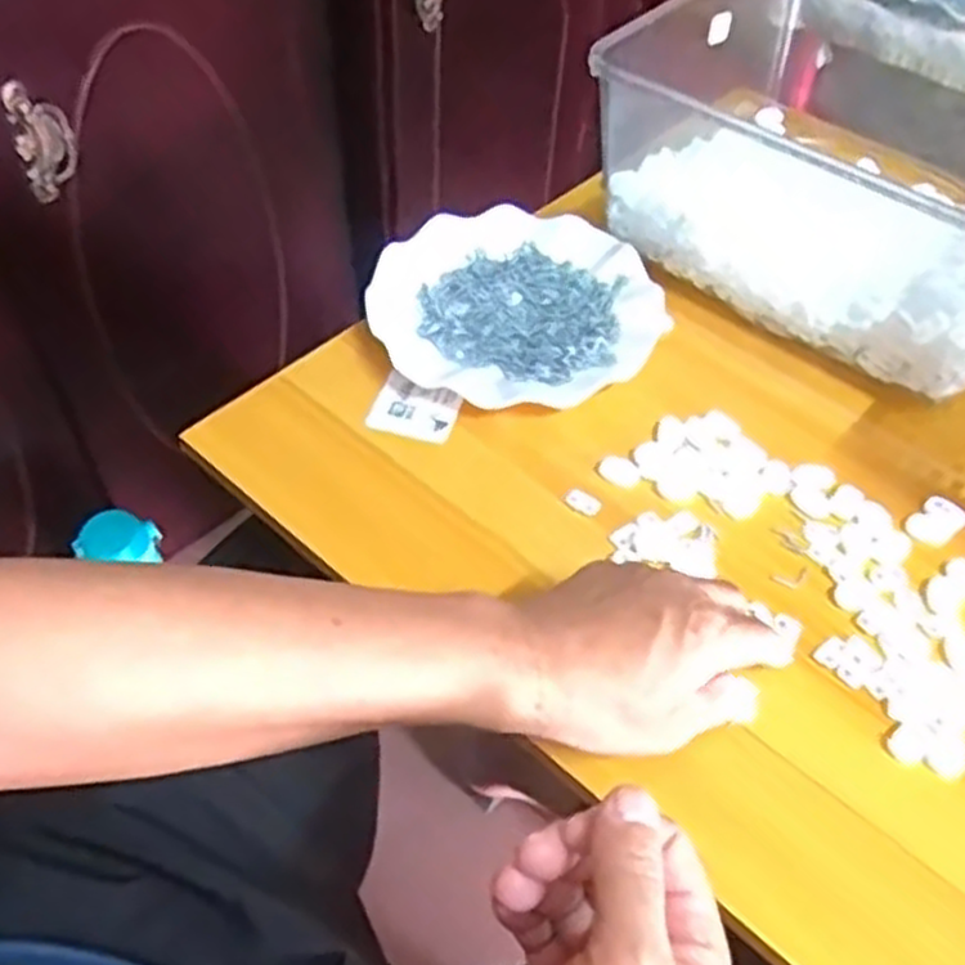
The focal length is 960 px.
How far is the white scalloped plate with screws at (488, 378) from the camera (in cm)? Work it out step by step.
Edges: (364, 307), (666, 307)
True span ≈ 19.9 cm
Span in the image = 666 − 364 = 302 px
Distance = focal length × true span / span in the image = 960 × 19.9 / 302 = 63.3 cm
